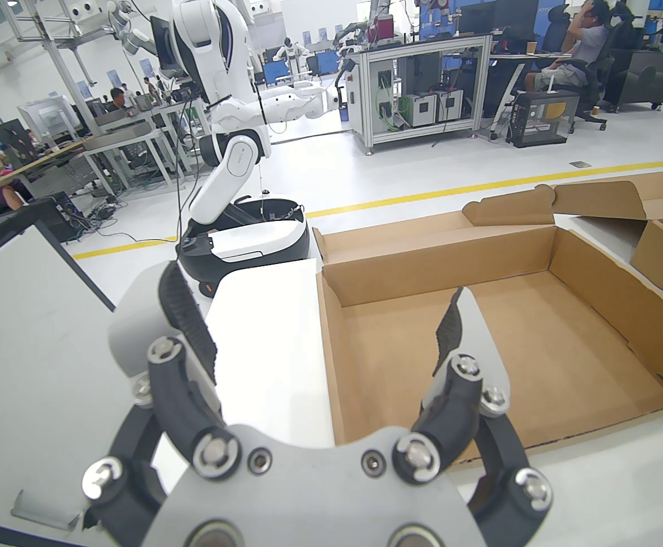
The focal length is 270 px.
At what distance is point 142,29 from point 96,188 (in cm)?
216.4

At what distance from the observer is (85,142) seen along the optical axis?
276.5 cm

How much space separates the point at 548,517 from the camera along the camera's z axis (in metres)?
0.183

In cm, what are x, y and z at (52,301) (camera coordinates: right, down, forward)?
(-42.1, 4.2, 35.8)

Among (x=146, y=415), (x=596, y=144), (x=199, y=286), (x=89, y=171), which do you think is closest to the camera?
(x=146, y=415)

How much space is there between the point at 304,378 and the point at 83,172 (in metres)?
4.380

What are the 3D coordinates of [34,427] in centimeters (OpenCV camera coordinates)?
(-36.8, 19.1, 27.8)

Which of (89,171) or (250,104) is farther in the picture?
(89,171)

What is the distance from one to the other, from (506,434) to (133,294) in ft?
0.416

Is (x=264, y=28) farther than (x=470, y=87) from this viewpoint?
Yes

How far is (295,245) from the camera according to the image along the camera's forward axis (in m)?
1.393

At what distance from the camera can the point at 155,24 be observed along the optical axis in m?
0.847

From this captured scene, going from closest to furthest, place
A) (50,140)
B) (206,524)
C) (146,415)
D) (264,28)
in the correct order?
(206,524), (146,415), (50,140), (264,28)

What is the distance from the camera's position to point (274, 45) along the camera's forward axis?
4146 mm

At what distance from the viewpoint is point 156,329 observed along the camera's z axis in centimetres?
8.3

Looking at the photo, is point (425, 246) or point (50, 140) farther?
point (50, 140)

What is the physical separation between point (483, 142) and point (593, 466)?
3.216 metres

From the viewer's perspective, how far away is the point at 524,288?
35.6 centimetres

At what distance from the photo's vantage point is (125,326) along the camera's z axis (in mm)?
81

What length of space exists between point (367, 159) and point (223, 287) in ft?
8.877

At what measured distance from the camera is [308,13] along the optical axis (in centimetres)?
394.6

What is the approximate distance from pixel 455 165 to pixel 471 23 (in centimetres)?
162.2

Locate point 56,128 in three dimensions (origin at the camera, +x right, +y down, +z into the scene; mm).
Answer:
(-3320, -1766, 2811)
